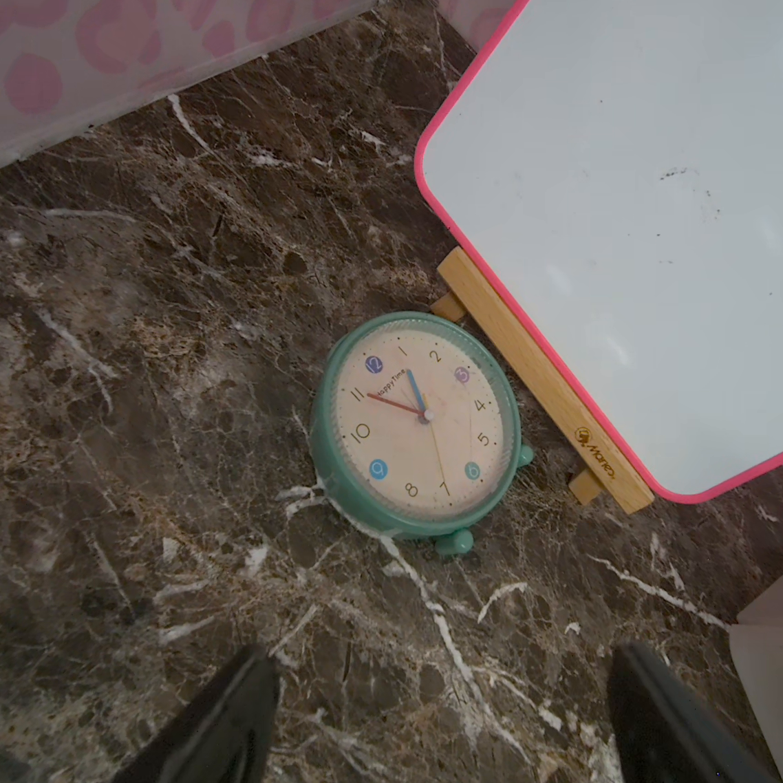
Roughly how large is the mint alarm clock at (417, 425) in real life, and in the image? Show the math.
Actual size ≈ 12.7 cm
Edges: (352, 520), (477, 340)
Size in the image = √((477 - 352)² + (520 - 340)²) = 219 px
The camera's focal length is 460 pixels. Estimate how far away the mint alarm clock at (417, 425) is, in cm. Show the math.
Depth = focal length · actual size / size in the image = 460 · 12.7 / 219 = 26.7 cm
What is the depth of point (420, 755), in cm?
23.7
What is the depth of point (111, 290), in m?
0.249
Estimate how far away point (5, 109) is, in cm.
27.2
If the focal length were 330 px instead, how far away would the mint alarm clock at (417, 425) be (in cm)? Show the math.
Depth = focal length · actual size / size in the image = 330 · 12.7 / 219 = 19.1 cm
